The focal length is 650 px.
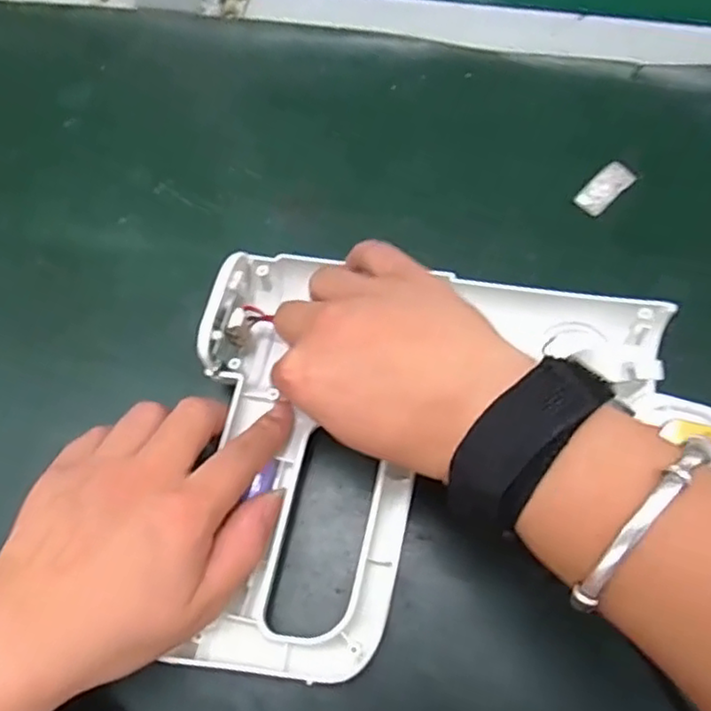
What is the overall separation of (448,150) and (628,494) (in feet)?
0.815

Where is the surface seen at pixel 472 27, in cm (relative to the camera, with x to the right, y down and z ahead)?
(7.3, -20.4, 40.7)

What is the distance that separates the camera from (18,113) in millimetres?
398

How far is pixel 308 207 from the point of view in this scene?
36.8 centimetres

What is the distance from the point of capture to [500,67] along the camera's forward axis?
391 millimetres

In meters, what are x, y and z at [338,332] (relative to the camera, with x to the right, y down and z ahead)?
(-0.006, -0.008, 0.240)

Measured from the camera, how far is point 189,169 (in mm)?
376

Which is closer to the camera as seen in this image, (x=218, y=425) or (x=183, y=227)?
(x=218, y=425)

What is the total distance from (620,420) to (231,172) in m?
0.260

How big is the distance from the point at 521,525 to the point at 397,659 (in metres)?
0.112

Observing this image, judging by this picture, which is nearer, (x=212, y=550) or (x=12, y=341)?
(x=212, y=550)

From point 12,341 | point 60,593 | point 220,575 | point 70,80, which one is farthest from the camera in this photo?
point 70,80

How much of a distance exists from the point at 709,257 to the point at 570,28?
0.557 ft

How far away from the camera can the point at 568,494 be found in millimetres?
198

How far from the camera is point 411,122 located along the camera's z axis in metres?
0.386

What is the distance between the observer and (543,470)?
0.662 ft

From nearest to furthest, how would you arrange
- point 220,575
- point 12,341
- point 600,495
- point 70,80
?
1. point 600,495
2. point 220,575
3. point 12,341
4. point 70,80

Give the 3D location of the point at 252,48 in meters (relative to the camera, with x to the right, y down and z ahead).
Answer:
(-0.063, -0.188, 0.400)

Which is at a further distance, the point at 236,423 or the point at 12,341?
the point at 12,341

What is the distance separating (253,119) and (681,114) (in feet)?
0.805

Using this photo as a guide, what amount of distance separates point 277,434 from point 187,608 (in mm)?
77

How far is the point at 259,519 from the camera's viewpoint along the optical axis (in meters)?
0.266

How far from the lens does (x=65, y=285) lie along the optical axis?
13.90 inches
